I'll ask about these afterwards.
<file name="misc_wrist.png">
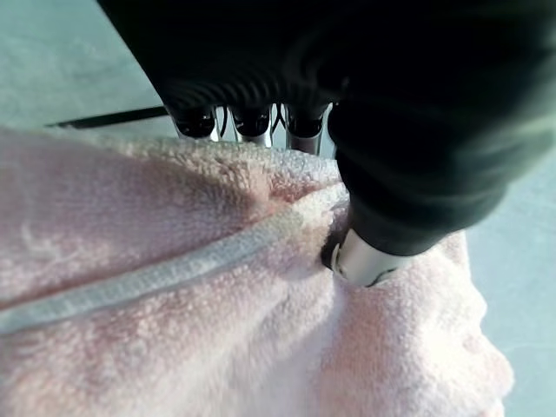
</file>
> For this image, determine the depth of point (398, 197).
Maybe 0.063m.
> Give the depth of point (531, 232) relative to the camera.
I'd say 0.312m.
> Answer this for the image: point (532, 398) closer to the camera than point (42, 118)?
nope
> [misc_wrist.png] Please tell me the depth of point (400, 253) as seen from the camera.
It's about 0.085m away.
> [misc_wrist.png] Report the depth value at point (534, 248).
It's roughly 0.315m from the lens.
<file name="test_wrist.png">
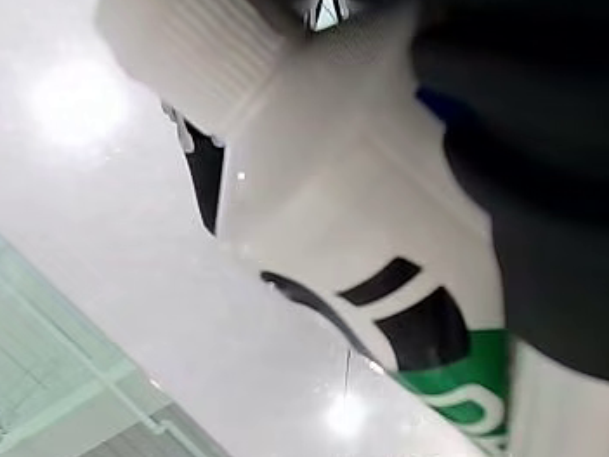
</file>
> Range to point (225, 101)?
It's 0.068m away.
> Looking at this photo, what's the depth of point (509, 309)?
Roughly 0.068m from the viewpoint.
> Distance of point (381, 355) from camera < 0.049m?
nope
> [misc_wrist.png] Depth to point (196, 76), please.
Somewhere near 0.070m.
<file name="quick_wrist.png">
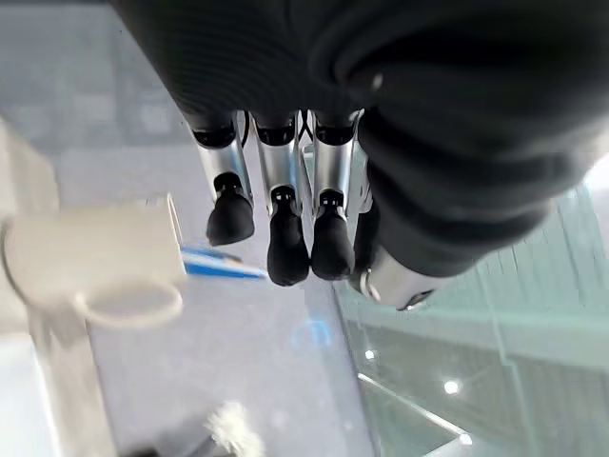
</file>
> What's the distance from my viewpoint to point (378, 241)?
That's 0.099m.
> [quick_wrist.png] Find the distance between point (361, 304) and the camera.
About 0.471m.
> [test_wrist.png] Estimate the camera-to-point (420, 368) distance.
Close to 0.076m.
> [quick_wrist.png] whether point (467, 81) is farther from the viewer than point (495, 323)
nope
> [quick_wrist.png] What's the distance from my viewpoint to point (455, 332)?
Depth: 0.476m.
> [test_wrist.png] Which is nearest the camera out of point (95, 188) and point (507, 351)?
That would be point (507, 351).
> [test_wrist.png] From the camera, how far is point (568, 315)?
It's roughly 0.062m from the lens.
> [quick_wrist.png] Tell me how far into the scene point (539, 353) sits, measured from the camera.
The depth is 0.406m.
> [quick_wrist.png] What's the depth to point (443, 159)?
Around 0.060m.
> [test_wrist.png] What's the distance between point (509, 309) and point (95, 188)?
Approximately 0.958m.
